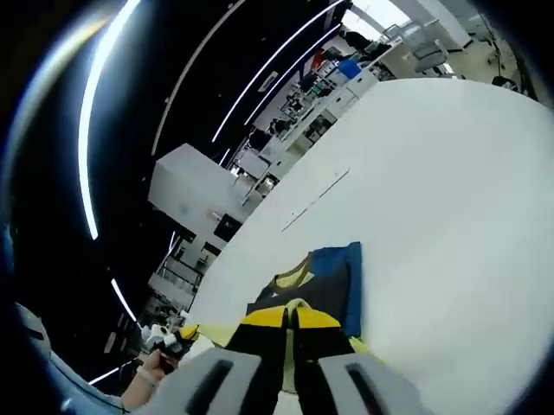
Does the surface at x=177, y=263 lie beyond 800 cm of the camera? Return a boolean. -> False
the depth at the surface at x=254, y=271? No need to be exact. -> 61 cm.
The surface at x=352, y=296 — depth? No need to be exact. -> 22 cm.
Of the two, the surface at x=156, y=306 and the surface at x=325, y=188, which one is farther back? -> The surface at x=156, y=306.
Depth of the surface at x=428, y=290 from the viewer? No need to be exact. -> 14 cm.
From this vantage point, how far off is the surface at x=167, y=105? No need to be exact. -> 184 cm.
